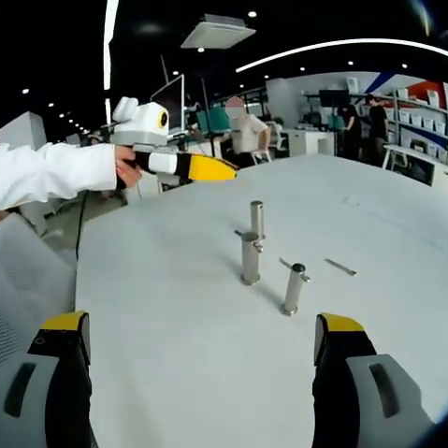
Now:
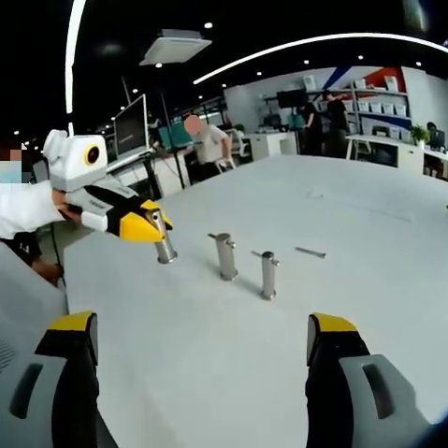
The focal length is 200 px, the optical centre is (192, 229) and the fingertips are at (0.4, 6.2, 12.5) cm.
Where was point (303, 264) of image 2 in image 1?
[332, 279]
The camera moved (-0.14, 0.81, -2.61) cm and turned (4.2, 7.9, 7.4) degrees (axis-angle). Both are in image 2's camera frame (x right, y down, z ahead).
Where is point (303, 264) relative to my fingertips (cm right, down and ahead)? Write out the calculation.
Same point in image 1: (332, 279)
Lens distortion: too large to triangulate
Estimated depth ≈ 24.8 cm
Right of the camera ≈ 15.8 cm
Down from the camera ≈ 5.0 cm
Offset = (right, down, depth) − fingertips = (15.8, 5.0, 24.8) − (0.4, 6.2, 12.5) = (15.4, -1.2, 12.3) cm
If I closed now, would that point be between the fingertips? no
